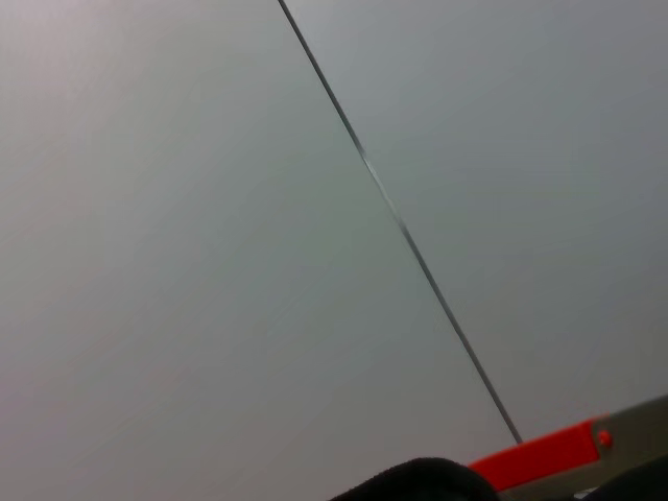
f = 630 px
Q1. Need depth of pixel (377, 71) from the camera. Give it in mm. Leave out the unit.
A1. 495

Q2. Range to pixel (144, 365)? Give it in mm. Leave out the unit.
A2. 441

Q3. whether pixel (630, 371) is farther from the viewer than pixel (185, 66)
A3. Nope

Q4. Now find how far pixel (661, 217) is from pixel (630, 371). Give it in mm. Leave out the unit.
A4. 114

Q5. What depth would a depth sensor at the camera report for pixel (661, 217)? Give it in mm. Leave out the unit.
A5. 458

